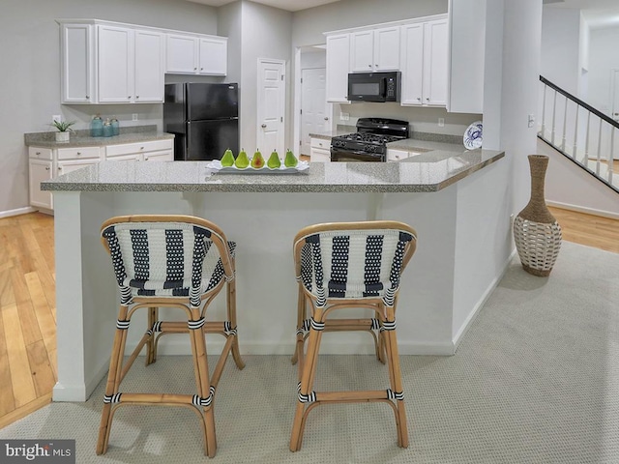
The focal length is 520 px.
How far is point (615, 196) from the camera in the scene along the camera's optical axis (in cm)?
593

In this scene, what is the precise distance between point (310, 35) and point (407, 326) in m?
6.12

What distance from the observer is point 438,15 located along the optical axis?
18.3ft

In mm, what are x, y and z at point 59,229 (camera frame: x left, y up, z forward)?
(1057, 10, 2207)

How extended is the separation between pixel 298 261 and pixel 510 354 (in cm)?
143

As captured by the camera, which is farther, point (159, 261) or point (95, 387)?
point (95, 387)

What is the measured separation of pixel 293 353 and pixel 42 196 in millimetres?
4453

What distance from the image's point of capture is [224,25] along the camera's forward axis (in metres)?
7.57

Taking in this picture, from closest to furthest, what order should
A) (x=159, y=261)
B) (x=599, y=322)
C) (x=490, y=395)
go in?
(x=159, y=261) → (x=490, y=395) → (x=599, y=322)

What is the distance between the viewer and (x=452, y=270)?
2684 millimetres

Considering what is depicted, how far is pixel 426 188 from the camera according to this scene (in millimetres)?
2230

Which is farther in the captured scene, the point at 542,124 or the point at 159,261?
the point at 542,124

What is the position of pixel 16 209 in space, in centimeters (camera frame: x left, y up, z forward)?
(337, 26, 602)

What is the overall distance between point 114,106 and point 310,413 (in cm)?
566

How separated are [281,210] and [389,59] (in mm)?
4196

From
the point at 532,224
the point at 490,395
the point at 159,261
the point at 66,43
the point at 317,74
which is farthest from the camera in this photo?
the point at 317,74

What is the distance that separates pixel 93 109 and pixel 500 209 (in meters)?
5.07

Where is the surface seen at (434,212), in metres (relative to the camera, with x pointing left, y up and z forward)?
(-0.63, 0.10, 2.63)

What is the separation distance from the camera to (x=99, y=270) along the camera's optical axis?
241cm

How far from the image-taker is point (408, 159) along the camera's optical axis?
11.8 feet

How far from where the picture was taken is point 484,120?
3756mm

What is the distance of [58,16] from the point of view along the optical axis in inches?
236
